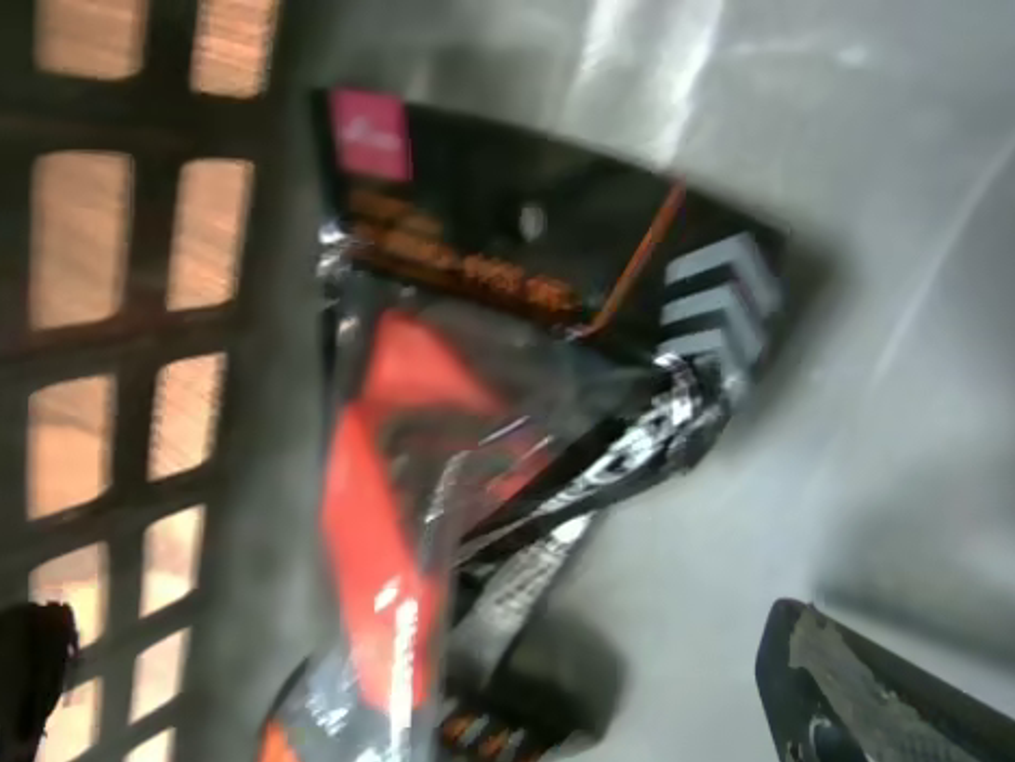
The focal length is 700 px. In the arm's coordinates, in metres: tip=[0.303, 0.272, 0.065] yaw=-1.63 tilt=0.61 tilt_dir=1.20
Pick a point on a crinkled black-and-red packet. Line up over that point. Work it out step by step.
Crinkled black-and-red packet: at (453, 434)
Where the gripper would land: (492, 559)
Offset right in the picture ≈ -0.008 m
Offset up in the picture ≈ 0.021 m
Picture right, in the arm's axes = (cos(yaw), sin(yaw)) = (cos(-1.63), sin(-1.63)) = (-0.059, -0.998)
Picture up, in the arm's axes = (-sin(yaw), cos(yaw)) = (0.998, -0.059)
Move = offset right * picture right + offset up * picture up = -0.008 * (-0.059, -0.998) + 0.021 * (0.998, -0.059) = (0.021, 0.007) m
New position = tip + move = (0.303, 0.272) + (0.021, 0.007) = (0.324, 0.279) m
Distance to move = sqrt(0.021^2 + 0.007^2) = 0.022 m
Lined up before moving (within 0.02 m)? 0.022 >= 0.02, so no
